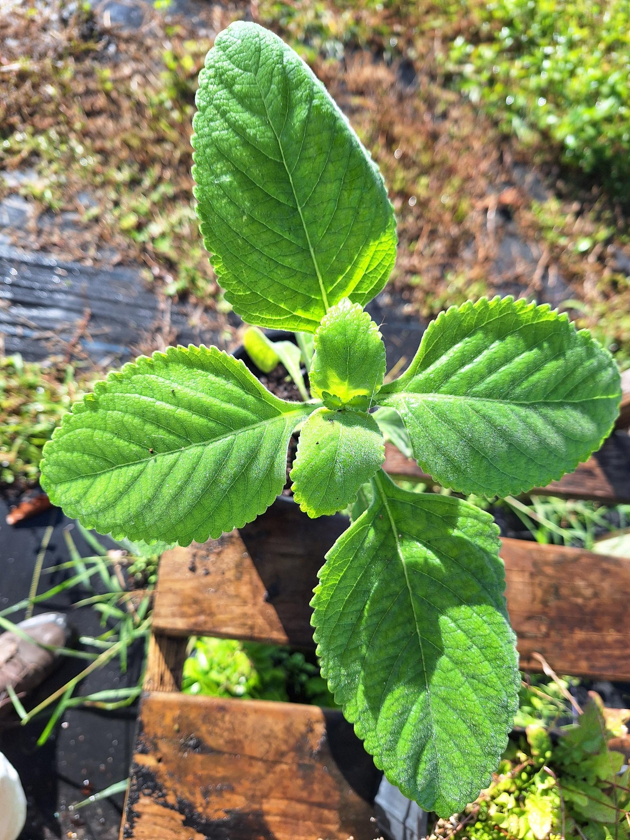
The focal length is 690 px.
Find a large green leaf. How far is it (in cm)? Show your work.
Pixel: (421, 644)
Endpoints: (380, 472), (446, 815)
Size in the image = √((446 − 380)² + (815 − 472)²) = 349 px
Actual size ≈ 17.0 cm
Depth = focal length × actual size / size in the image = 690 × 17.0 / 349 = 33.6 cm
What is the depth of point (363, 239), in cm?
35.2
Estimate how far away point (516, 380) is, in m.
0.341
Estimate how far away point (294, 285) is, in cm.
36.0
